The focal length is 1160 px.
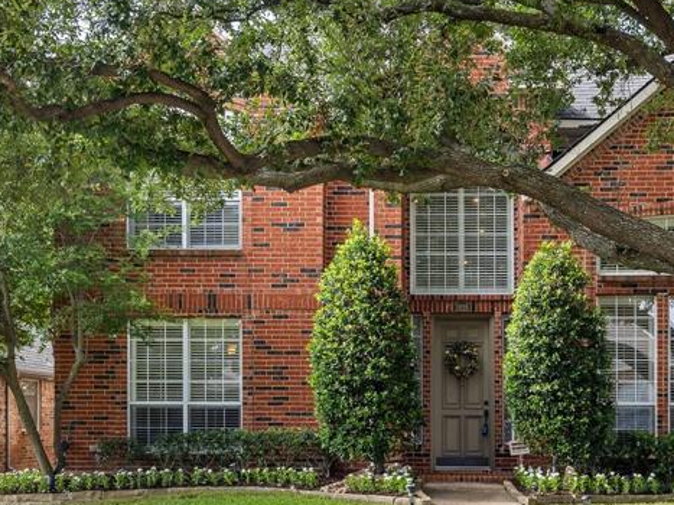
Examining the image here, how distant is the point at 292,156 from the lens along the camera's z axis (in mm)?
10510

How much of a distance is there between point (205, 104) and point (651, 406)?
9279 millimetres

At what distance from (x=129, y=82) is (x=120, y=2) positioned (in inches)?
26.4

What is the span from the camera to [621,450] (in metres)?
15.6

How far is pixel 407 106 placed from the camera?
1039 centimetres

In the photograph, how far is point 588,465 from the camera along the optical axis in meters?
15.4

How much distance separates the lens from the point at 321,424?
16115mm

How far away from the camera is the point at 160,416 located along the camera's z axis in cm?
1786

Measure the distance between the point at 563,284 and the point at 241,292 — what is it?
5053mm

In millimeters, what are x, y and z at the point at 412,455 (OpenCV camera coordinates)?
(1132, 3042, 17404)

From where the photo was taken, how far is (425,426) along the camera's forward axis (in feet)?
56.7

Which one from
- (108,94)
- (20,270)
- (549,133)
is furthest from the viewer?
(20,270)

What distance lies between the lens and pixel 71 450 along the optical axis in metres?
17.9

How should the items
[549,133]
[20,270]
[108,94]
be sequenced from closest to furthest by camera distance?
1. [108,94]
2. [549,133]
3. [20,270]

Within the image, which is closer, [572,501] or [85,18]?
[85,18]

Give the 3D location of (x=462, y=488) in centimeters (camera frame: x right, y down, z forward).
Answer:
(178, 335, 1640)

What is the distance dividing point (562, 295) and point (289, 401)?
4643 millimetres

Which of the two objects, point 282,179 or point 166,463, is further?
point 166,463

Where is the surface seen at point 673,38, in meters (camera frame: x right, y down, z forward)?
(3.12, -1.99, 10.50)

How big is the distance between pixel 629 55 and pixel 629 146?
606 centimetres

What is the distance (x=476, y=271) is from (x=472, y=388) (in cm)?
182

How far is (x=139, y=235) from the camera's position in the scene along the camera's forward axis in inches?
673
